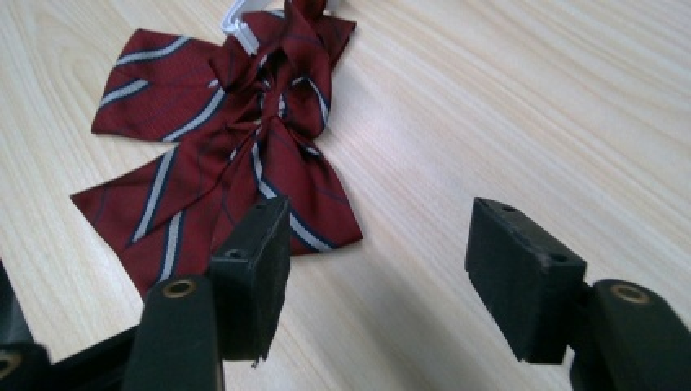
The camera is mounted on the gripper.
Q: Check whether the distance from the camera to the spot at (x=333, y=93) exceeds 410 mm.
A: No.
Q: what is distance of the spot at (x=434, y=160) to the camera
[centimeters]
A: 15.4 cm.
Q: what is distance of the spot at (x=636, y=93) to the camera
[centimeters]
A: 15.8 cm.
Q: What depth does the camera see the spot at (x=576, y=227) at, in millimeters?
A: 138 mm.
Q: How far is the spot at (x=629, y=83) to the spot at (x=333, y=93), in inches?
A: 5.3 in.
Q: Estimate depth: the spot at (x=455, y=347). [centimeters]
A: 12.5 cm.
